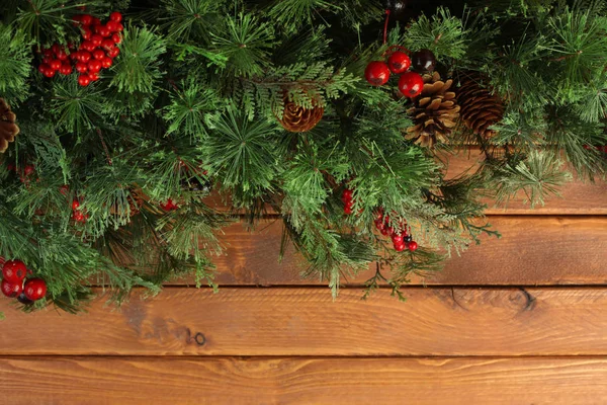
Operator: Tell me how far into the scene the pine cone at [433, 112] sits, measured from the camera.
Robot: approx. 82.8 cm
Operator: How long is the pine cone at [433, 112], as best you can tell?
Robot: approx. 6.6 cm
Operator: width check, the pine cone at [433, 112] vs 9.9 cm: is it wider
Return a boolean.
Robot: false
